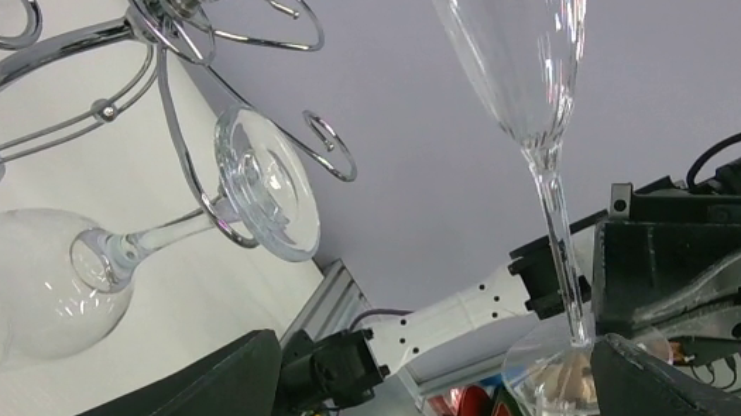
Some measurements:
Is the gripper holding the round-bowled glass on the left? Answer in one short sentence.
No, the gripper's dark fingers are spread apart and aren't holding that glass.

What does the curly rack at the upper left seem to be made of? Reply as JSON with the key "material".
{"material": "shiny metal"}

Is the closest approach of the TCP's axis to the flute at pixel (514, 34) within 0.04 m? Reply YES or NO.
NO.

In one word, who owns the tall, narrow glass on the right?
Unknown

